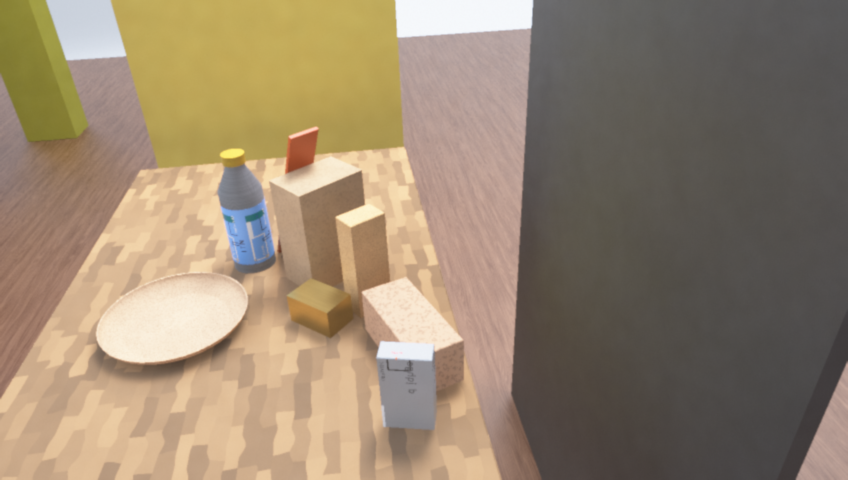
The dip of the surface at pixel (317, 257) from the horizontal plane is 90°.
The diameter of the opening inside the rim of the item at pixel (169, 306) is 17.3 centimeters.
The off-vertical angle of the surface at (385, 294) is 90°.
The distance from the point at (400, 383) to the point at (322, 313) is 17.6 centimeters.
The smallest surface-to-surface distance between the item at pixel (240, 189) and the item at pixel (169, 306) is 3.6 centimeters.
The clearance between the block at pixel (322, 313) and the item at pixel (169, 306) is 5.3 centimeters.
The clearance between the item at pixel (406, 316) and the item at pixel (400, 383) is 1.5 centimeters.
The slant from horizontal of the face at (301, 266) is 90°.
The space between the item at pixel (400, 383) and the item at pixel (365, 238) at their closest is 15.5 centimeters.
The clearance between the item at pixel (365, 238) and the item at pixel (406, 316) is 2.2 centimeters.
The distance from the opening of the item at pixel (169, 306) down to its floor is 1.8 centimeters.
